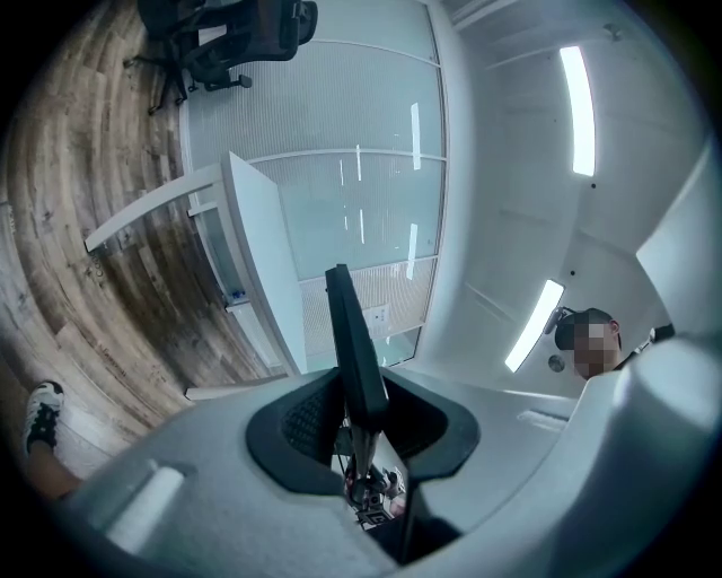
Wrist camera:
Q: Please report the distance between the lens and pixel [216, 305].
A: around 4.0 feet
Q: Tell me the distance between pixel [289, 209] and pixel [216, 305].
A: around 3.5 feet
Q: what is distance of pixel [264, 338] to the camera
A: around 5.8 feet
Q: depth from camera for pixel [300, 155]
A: around 3.6 feet
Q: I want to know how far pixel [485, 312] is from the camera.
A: around 7.4 feet
